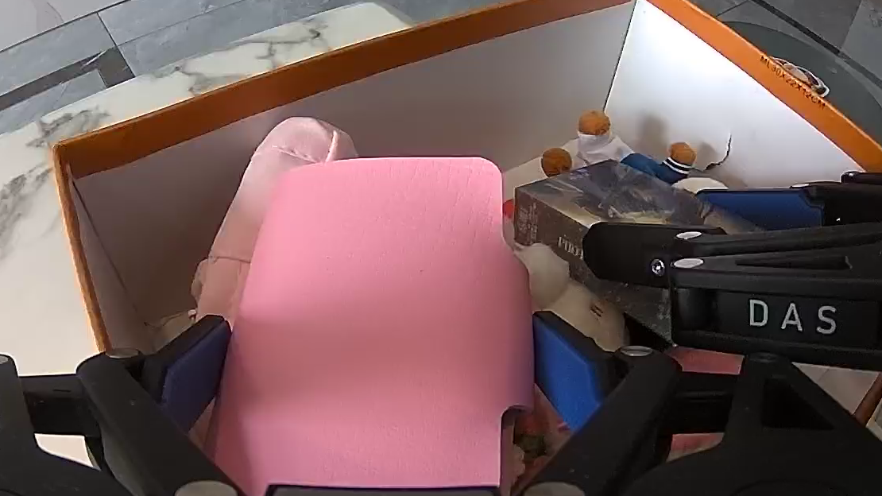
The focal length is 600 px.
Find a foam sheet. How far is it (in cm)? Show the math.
Position in the image: (379, 311)
Edge pixels: (233, 332), (531, 319)
Size in the image = sqrt((531 - 233)**2 + (332 - 319)**2) = 298 px
Actual size ~ 7.2 cm
Depth = focal length * actual size / size in the image = 600 * 7.2 / 298 = 14.5 cm
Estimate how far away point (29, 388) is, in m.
0.084
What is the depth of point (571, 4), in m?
0.272
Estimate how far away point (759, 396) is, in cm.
7.3
